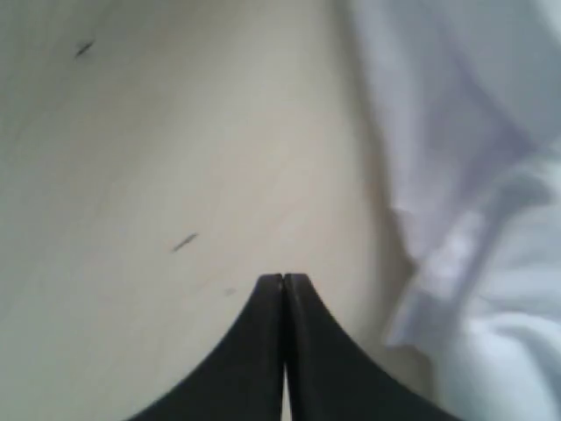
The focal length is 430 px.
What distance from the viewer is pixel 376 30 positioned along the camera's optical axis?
0.623 feet

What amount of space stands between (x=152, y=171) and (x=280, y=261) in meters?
0.072

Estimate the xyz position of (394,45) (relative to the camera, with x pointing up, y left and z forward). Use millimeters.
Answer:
(64, -51, 191)

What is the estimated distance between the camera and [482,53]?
0.184 metres

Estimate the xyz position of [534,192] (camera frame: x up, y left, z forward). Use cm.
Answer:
(-0.1, -10.1, 17.3)

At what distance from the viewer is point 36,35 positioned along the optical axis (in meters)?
0.208

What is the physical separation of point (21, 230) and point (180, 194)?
7.7 centimetres

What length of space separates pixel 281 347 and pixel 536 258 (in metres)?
0.127

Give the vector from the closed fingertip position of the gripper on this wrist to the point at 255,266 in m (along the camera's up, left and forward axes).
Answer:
(-0.002, 0.012, 0.074)

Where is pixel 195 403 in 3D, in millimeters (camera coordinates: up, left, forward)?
(-30, 12, 62)

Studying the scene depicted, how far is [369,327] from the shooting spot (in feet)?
0.618

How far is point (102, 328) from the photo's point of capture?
0.652ft

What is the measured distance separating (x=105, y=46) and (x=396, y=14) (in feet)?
0.438

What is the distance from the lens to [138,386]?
0.196 metres

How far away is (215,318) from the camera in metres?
0.195

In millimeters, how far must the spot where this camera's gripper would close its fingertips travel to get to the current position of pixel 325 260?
74

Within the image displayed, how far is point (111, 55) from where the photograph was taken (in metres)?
0.204

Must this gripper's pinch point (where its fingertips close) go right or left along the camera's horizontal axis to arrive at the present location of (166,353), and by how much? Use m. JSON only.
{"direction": "left", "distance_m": 0.052}

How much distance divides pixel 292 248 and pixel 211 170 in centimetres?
5.1

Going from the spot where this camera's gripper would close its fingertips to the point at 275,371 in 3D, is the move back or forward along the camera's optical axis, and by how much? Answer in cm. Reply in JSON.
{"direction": "back", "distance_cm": 4.7}

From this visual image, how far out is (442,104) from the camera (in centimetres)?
18.9

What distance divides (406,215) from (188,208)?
0.319 feet
